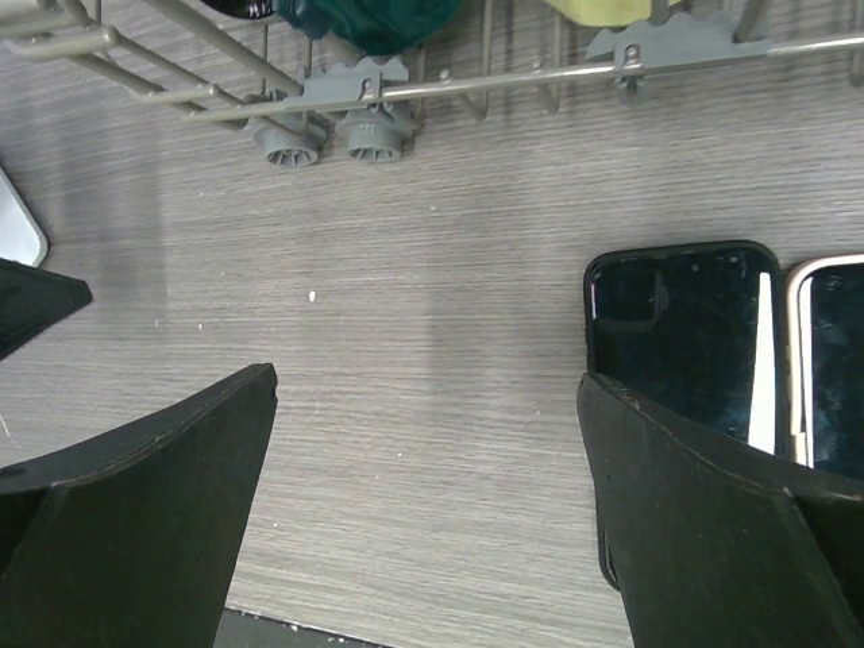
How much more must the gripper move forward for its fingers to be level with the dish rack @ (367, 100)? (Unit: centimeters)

About 9.6 centimeters

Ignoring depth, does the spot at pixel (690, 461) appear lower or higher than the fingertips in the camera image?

Lower

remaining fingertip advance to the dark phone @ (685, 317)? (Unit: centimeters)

About 5.9 centimeters

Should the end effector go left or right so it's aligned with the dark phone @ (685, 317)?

Right

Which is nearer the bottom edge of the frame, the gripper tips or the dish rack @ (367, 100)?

The gripper tips

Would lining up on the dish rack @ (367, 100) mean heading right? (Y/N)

N

